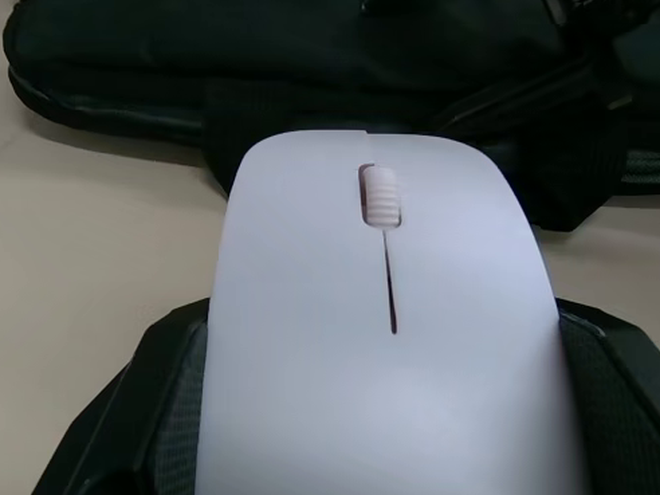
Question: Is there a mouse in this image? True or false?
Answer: True.

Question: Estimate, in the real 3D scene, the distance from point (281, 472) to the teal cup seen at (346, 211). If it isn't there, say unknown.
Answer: unknown

